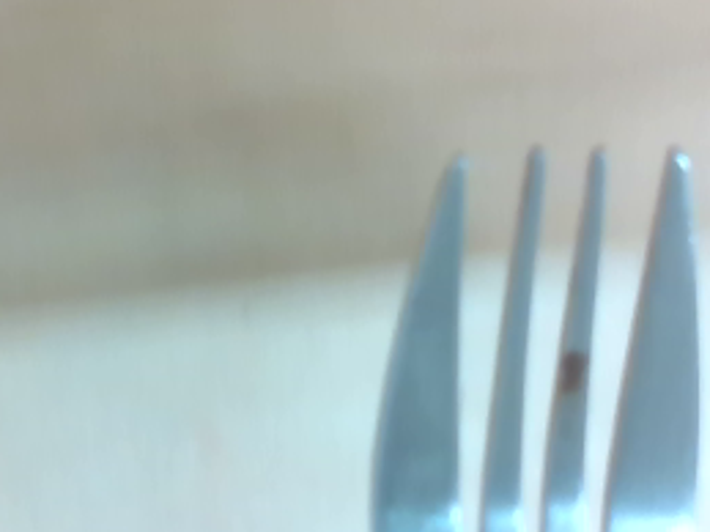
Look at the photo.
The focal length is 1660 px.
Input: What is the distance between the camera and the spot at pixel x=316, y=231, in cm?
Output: 35 cm
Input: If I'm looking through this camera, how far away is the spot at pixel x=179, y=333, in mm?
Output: 349 mm
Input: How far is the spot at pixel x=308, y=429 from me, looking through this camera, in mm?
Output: 351 mm
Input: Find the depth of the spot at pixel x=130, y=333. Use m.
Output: 0.35 m
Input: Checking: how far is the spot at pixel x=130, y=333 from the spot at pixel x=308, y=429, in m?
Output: 0.04 m
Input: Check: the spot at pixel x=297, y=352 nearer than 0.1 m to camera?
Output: no
